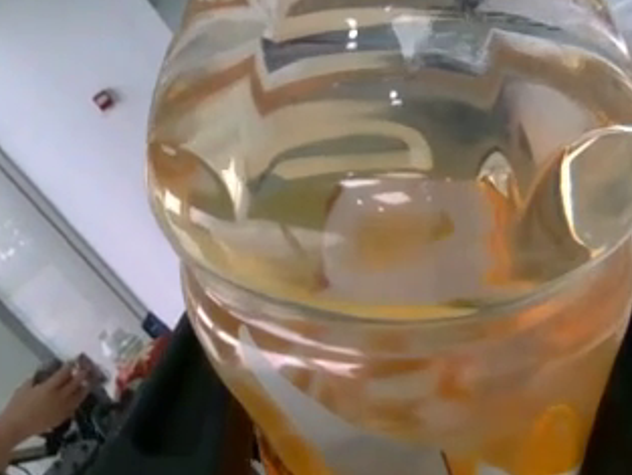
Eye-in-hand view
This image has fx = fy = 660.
How far does the spot at pixel (61, 197) lie from the point of view of this shot? -> 3.92 m, roughly.
From the camera, how far is the spot at pixel (13, 47)? -> Depth: 3.72 m.
Judging from the image, how far is the spot at pixel (61, 89) from the spot at pixel (61, 197)? -> I'd say 0.60 m.
In this photo, does the spot at pixel (13, 33) lie less than 2 m from the point the shot was taken from? -> nope
